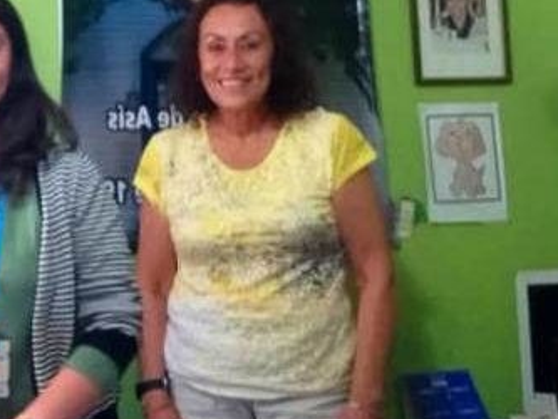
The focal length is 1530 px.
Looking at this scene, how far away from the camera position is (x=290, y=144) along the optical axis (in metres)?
2.97

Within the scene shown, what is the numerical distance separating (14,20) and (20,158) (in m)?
0.25

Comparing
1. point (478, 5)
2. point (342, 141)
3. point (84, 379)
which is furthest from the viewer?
point (478, 5)

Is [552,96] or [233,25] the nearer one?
[233,25]

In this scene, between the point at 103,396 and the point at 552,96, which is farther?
the point at 552,96

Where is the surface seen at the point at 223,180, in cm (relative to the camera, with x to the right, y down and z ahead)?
(-11, -6, 296)

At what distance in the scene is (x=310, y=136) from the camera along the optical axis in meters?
2.97

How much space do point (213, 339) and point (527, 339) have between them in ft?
3.27

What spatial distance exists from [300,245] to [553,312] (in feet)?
2.99

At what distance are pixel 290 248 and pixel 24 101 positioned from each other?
2.02 feet

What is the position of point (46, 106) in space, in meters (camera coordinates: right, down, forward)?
(-0.40, -0.18, 2.63)

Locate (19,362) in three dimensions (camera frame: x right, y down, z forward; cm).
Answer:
(-43, 25, 250)

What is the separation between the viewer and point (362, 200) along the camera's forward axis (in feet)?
9.80

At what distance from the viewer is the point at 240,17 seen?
9.87 feet

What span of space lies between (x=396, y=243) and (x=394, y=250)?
0.05 ft

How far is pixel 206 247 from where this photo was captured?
293cm

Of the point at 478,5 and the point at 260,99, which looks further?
the point at 478,5

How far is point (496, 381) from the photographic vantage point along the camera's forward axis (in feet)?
12.1

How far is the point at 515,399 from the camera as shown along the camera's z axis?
3714 mm

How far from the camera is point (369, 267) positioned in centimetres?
303

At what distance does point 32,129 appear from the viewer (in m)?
2.58

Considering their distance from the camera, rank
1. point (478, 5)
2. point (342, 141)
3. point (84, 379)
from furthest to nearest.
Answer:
point (478, 5)
point (342, 141)
point (84, 379)

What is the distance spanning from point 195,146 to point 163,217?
0.15 metres
